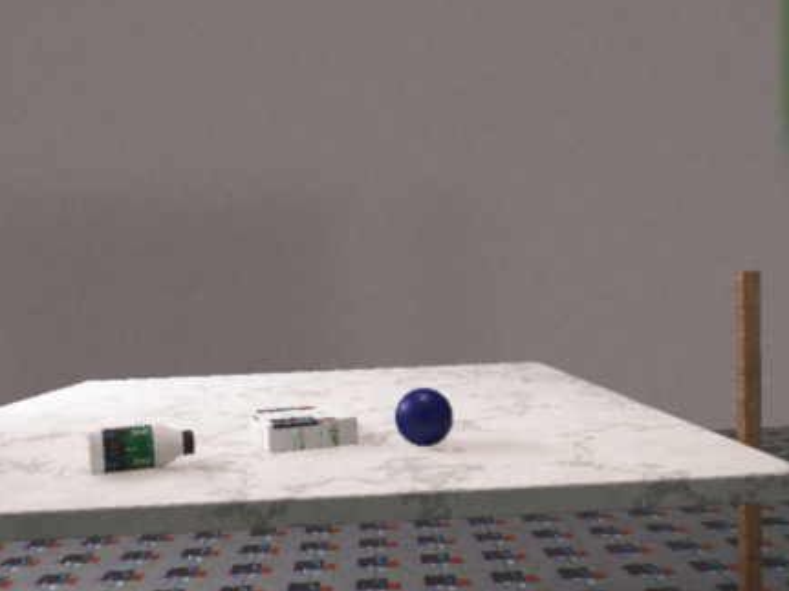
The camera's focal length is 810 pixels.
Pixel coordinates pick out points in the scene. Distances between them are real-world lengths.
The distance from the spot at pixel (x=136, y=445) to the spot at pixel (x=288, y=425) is 18.9 centimeters.
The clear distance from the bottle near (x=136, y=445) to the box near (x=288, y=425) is 9.4 centimeters.
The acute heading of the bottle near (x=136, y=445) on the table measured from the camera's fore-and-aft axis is 68 deg.
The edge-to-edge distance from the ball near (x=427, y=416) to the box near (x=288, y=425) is 5.6 centimeters.
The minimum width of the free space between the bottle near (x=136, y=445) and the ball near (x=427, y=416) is 24.6 centimeters.
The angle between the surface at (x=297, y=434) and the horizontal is 90 deg.
